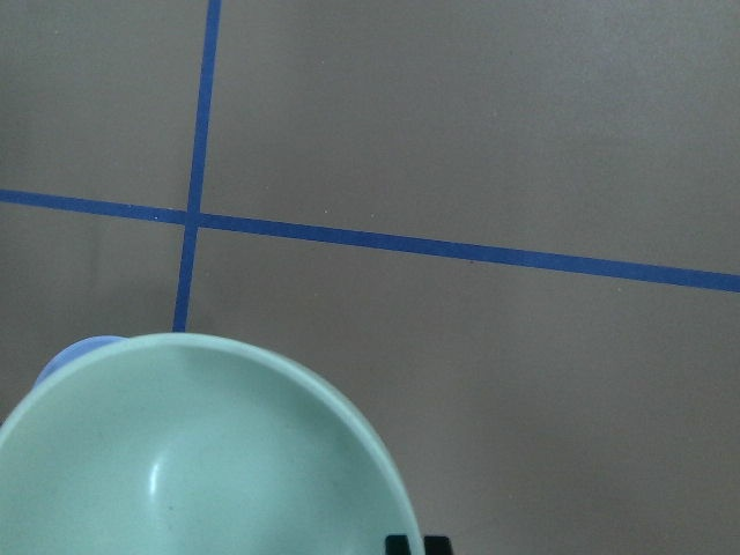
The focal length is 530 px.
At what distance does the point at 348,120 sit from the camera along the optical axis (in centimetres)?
35.9

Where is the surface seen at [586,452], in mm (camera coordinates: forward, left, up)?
(329, -134, -109)

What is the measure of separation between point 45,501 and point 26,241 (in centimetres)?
30.8

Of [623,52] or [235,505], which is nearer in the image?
[235,505]

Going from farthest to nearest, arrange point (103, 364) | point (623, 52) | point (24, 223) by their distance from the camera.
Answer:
point (24, 223), point (623, 52), point (103, 364)

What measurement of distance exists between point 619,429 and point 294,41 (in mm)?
330

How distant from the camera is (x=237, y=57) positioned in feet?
1.233

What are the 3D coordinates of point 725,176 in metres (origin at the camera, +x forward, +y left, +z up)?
(0.313, -0.209, 0.058)

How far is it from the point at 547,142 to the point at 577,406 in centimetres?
16.5

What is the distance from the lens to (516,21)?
13.26 inches

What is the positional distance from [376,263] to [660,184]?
18.0cm

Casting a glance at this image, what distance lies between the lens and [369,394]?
0.357m

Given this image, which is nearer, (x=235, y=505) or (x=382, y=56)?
(x=235, y=505)

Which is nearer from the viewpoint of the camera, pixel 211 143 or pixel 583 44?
pixel 583 44

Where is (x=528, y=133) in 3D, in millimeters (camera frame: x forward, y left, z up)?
(335, -100, 89)

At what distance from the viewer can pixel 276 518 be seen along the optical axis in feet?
0.610

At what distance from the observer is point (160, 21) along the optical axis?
0.388 metres

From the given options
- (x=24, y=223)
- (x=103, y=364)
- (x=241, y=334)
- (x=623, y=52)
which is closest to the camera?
(x=103, y=364)

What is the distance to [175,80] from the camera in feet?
1.265

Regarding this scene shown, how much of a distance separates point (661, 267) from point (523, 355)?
98 mm

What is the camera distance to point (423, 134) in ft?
1.145

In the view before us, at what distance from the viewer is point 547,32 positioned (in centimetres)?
33.3

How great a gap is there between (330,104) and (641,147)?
7.83 inches
